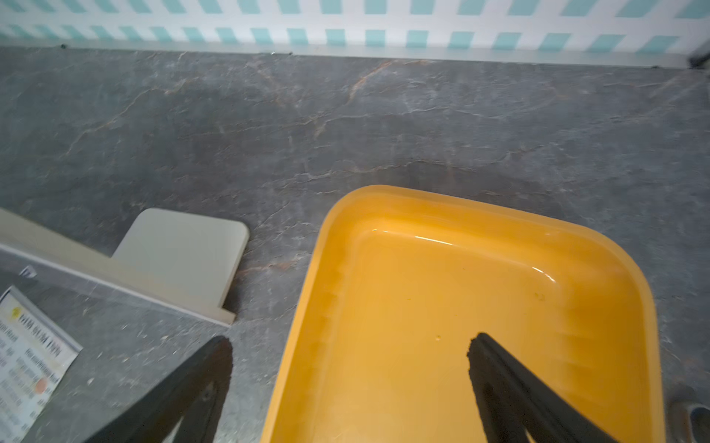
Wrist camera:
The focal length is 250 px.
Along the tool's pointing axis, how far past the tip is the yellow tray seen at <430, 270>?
15.1 cm

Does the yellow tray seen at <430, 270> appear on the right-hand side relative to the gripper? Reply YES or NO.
YES

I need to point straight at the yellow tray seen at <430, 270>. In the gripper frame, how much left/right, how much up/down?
8.5 cm to the right, 8.0 cm down

